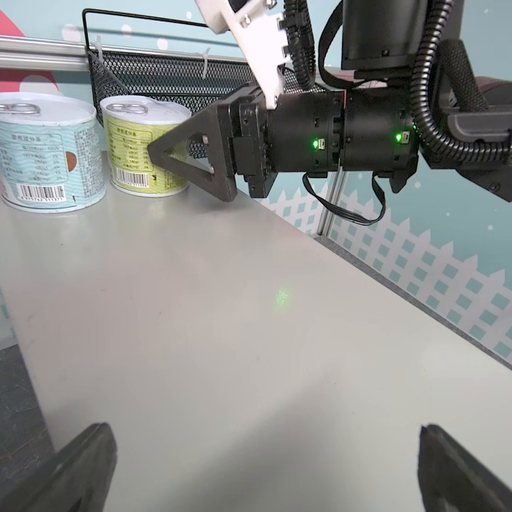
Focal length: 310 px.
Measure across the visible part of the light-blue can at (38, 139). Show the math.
Real size ≈ 8.9 cm
Endpoints: (32, 93), (48, 212)
Apparent size = √((48 − 32)² + (212 − 93)²) = 120 px
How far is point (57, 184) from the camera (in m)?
0.228
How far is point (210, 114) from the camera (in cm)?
21.9
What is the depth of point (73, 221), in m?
0.232
